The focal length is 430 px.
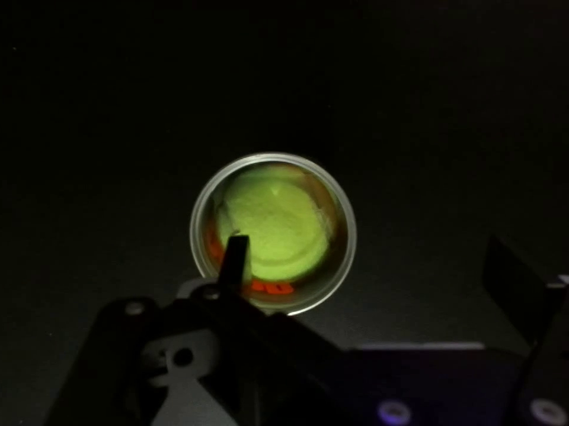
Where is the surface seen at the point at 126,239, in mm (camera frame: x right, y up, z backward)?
(-156, -26, -432)

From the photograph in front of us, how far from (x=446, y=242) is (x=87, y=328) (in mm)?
369

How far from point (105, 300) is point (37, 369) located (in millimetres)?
108

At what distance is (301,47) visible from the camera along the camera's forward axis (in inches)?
15.64

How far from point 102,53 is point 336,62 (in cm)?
21.8

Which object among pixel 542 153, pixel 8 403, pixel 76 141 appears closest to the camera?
pixel 542 153

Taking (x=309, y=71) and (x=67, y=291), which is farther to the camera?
(x=67, y=291)

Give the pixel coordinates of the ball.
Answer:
[283,228]

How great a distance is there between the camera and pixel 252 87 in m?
0.405

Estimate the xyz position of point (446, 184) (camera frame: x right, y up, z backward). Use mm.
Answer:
(152, 26, -406)

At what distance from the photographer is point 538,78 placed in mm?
388

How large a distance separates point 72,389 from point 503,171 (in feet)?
1.345

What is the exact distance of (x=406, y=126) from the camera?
40.1cm

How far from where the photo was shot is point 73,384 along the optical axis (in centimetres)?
7.5

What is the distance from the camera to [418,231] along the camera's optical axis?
41.3cm

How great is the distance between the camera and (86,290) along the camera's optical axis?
44.2 centimetres

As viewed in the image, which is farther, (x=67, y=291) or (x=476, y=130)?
(x=67, y=291)

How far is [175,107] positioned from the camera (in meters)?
0.412
